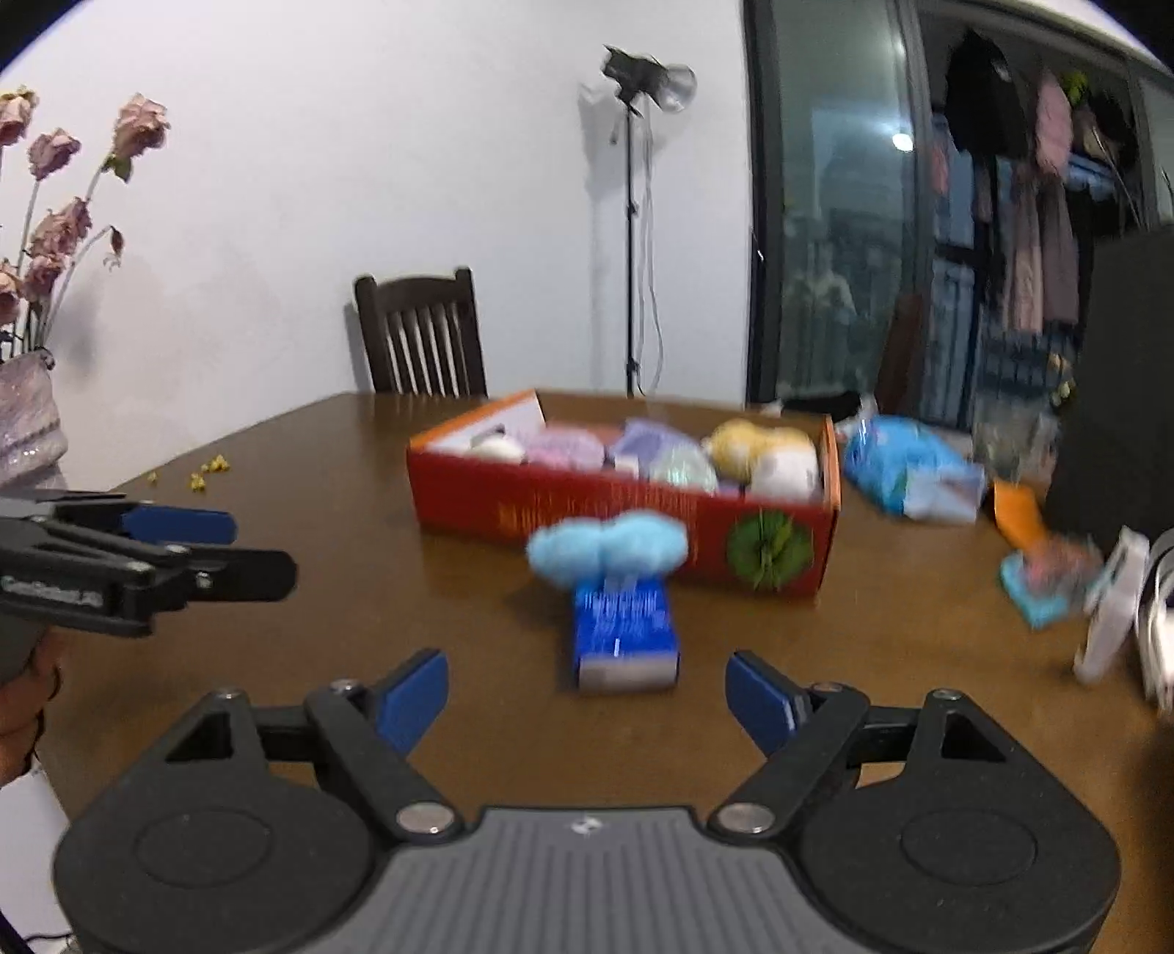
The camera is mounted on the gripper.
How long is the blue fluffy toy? Approx. 92 mm.
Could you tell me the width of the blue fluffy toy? Approx. 32 mm.
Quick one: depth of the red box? Approx. 329 mm.
